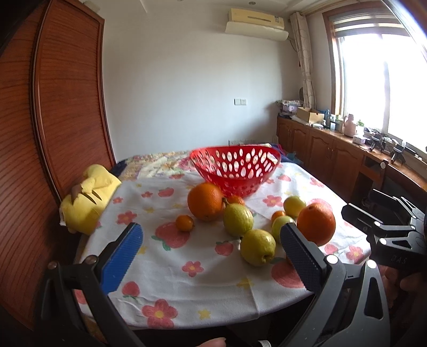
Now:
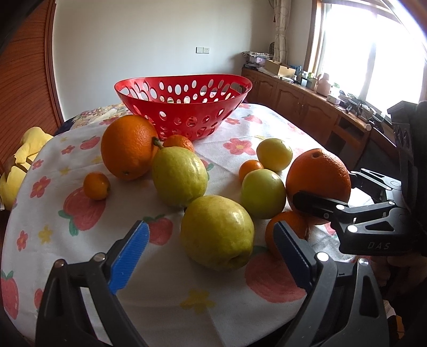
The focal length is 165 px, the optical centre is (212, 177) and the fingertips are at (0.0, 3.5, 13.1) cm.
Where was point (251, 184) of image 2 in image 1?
[277, 224]
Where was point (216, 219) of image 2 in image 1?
[258, 237]
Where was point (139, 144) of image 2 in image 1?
[215, 201]
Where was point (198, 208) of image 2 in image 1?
[250, 233]
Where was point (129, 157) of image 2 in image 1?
[210, 208]
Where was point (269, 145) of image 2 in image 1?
[290, 200]
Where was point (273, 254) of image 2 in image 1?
[289, 262]
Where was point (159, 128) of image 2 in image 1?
[222, 190]
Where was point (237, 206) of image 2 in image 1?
[268, 234]
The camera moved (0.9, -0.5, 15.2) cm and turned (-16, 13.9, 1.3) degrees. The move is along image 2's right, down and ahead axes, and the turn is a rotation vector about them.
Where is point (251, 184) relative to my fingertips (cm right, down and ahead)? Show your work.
In image 1: (277, 224)
Lens distortion: too large to triangulate
Depth by eye ≈ 15.6 cm
Right of the camera = (x − centre x) × depth / focal length = (251 − 212) × 15.6 / 165 = 3.7 cm
Down from the camera = (y − centre y) × depth / focal length = (184 − 177) × 15.6 / 165 = 0.7 cm
Offset = (right, down, depth) − fingertips = (3.7, 0.7, 15.6) − (0.0, 3.5, 13.1) = (3.7, -2.8, 2.5) cm
Is that point where the fingertips would close? no
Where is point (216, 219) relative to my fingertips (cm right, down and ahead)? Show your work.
In image 1: (258, 237)
Lens distortion: too large to triangulate
Depth by eye ≈ 10.6 cm
Right of the camera = (x − centre x) × depth / focal length = (216 − 212) × 10.6 / 165 = 0.3 cm
Down from the camera = (y − centre y) × depth / focal length = (219 − 177) × 10.6 / 165 = 2.7 cm
Offset = (right, down, depth) − fingertips = (0.3, 2.7, 10.6) − (0.0, 3.5, 13.1) = (0.3, -0.8, -2.5) cm
Is that point where the fingertips would close? maybe
